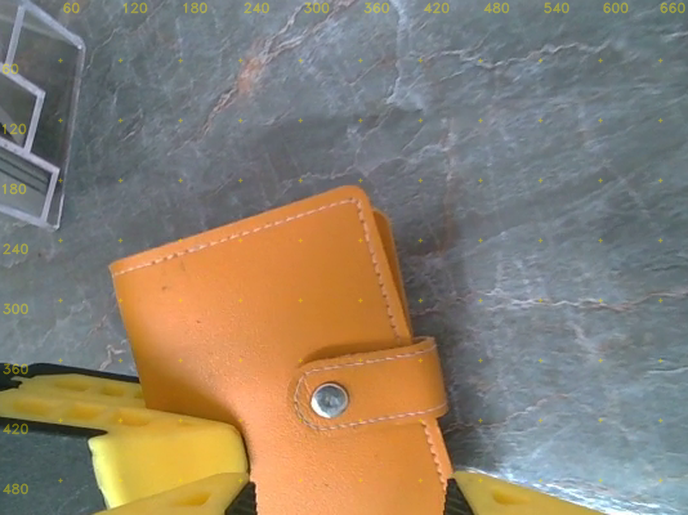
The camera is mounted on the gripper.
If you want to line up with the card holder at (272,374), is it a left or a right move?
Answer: Left
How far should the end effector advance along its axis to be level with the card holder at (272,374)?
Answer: ~1.8 inches
